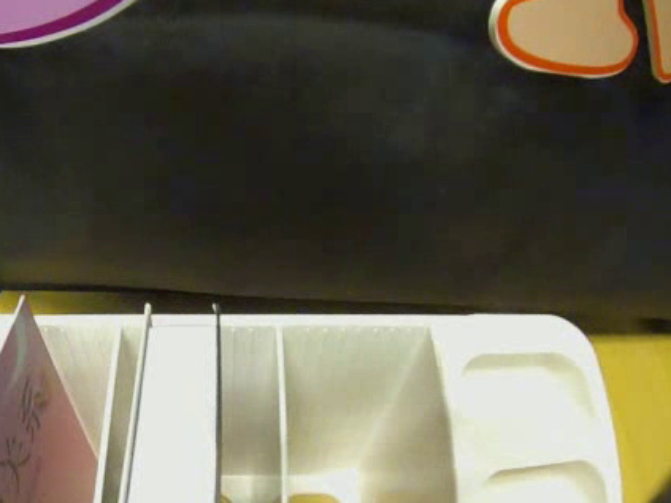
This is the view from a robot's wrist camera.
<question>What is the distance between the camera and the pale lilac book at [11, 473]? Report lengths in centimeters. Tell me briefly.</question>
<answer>The camera is 15.2 cm from the pale lilac book at [11, 473].</answer>
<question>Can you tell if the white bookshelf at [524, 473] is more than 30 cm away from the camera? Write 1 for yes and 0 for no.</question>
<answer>0</answer>
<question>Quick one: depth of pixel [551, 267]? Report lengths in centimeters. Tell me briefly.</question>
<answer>The depth is 44.8 cm.</answer>
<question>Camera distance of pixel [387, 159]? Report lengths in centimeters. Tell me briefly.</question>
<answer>Depth: 32.9 cm.</answer>
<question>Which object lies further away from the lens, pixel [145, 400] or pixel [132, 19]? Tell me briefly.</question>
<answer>Farther: pixel [132, 19]</answer>
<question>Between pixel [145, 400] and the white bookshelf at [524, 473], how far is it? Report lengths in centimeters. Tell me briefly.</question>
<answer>21.0 cm</answer>
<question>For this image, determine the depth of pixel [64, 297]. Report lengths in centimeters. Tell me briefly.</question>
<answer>I'd say 43.6 cm.</answer>
